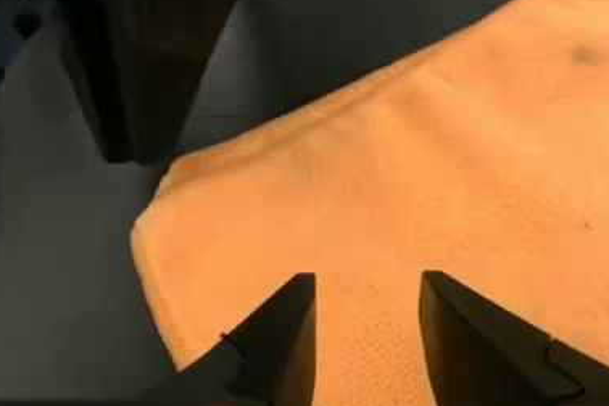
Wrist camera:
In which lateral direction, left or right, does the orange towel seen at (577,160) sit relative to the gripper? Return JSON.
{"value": "right"}

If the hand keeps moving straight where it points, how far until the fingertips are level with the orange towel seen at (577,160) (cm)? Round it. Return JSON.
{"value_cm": 7}

